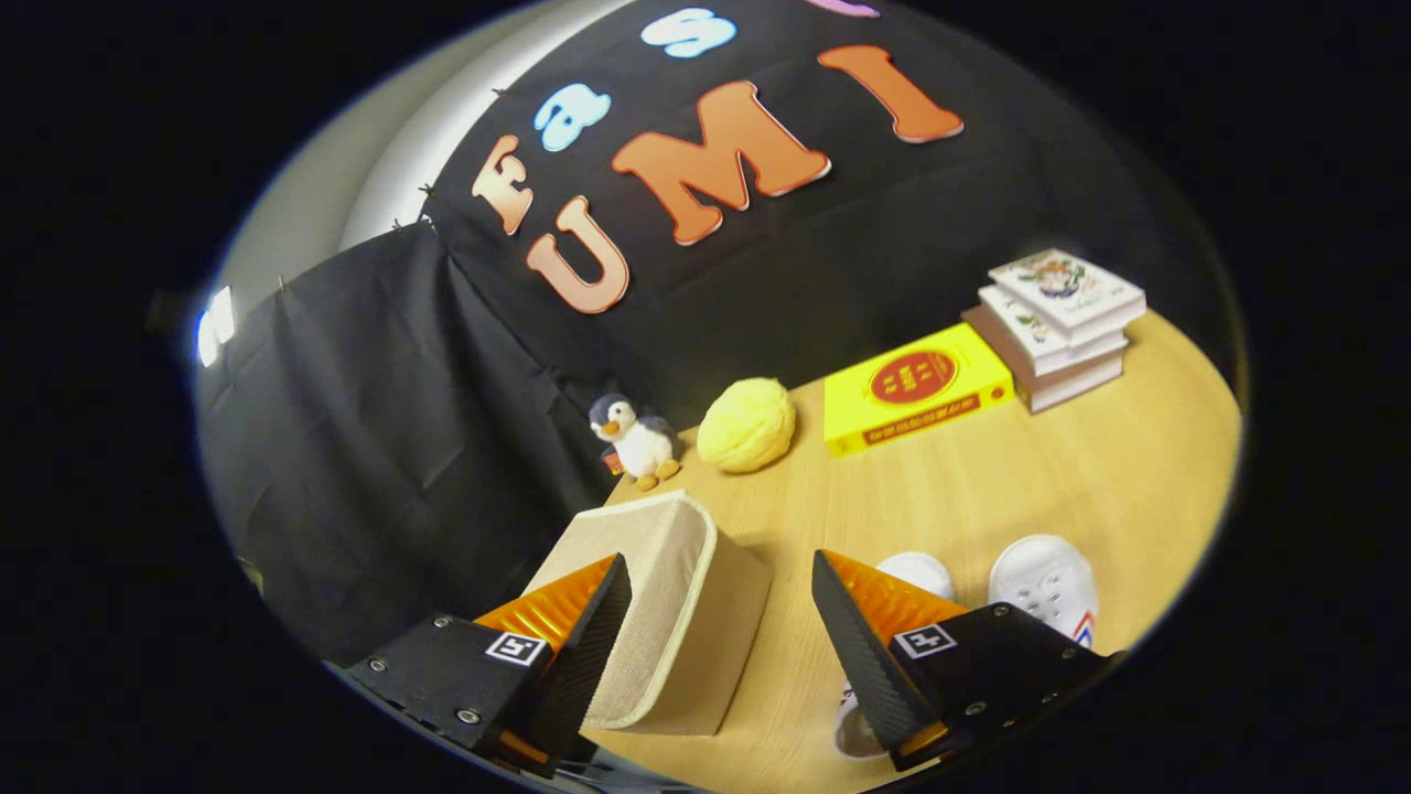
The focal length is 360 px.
The physical width of the round yellow plush ball at 746,426 comes out to 165 mm.
Checking the beige storage box at 678,654 against the small penguin plush at 644,439, the one with less depth is the beige storage box.
The camera's distance to the round yellow plush ball at 746,426 comes out to 524 mm.
